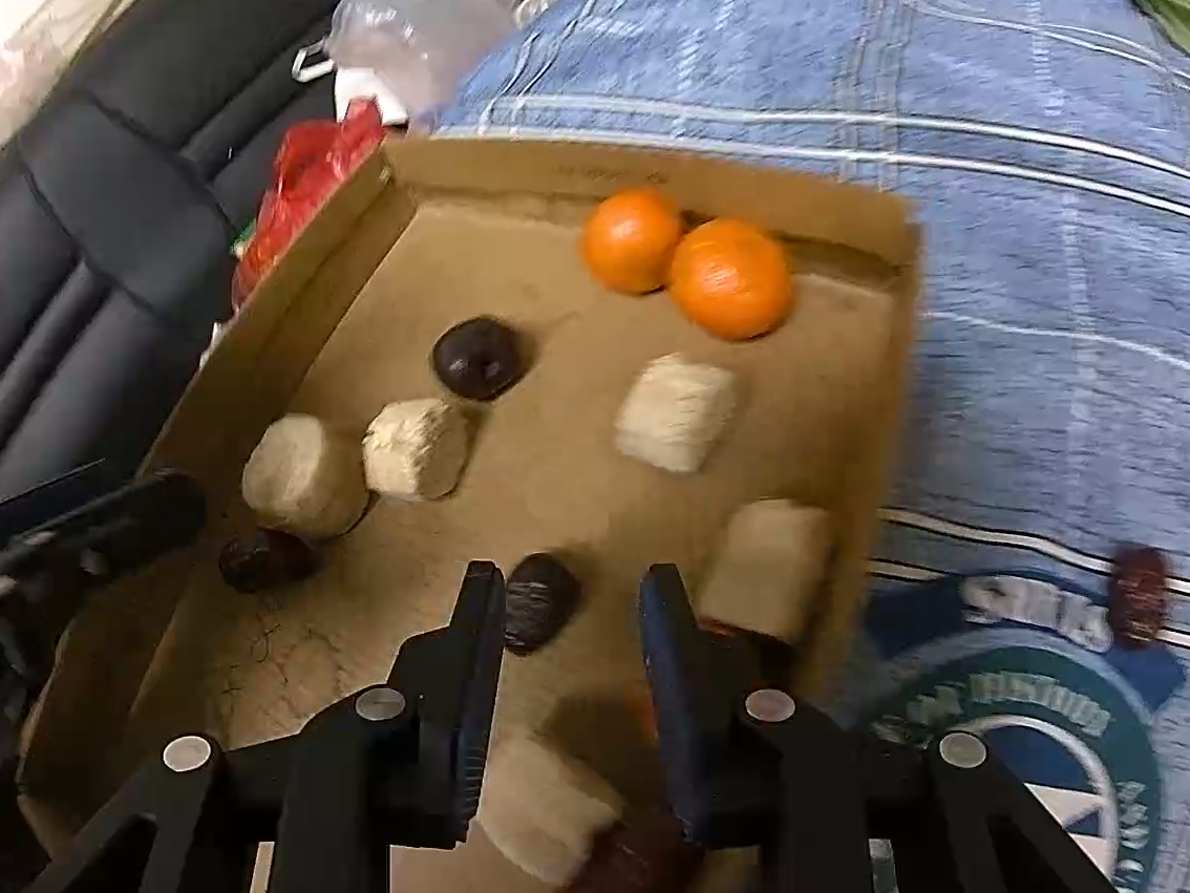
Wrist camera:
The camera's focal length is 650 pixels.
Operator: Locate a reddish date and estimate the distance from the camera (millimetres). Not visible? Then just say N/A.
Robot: 263,559, 177 mm
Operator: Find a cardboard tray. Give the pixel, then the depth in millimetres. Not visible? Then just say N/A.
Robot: 323,277, 235 mm
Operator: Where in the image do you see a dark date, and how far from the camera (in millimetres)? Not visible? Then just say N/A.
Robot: 539,601, 154 mm
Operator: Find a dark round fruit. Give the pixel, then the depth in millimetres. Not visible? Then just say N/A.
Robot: 476,357, 189 mm
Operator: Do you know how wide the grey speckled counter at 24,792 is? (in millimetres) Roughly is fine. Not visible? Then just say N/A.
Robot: N/A
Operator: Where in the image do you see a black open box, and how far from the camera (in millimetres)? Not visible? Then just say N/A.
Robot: N/A
